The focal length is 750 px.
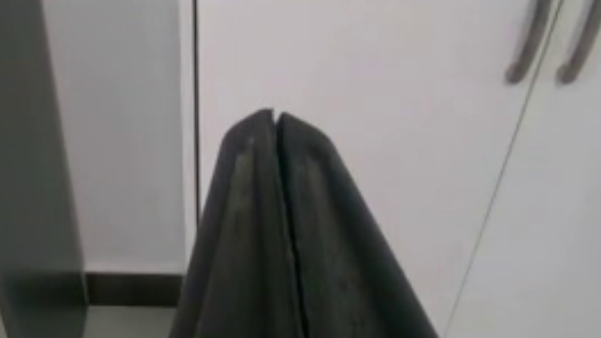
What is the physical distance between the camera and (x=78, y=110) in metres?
0.71

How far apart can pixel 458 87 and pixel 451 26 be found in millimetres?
43

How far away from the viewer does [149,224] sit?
32.09 inches

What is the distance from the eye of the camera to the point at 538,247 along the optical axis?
1.803ft

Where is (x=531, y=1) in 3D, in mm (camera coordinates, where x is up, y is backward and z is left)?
(91, -417, -124)

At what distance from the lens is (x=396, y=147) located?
479mm

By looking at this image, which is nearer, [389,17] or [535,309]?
[389,17]

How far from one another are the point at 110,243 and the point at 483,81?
1.704ft

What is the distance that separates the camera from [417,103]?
0.46 metres

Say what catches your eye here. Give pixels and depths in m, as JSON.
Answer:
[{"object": "white cabinet", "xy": [561, 92], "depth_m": 0.460}]

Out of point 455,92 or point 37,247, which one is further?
point 37,247

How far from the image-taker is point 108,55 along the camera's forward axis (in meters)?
0.67

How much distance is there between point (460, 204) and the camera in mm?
513

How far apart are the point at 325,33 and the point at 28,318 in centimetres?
38.4

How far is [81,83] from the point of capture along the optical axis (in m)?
0.69

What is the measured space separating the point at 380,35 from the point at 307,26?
4.2 centimetres

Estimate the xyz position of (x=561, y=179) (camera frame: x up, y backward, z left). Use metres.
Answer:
(-0.007, -0.508, -0.169)
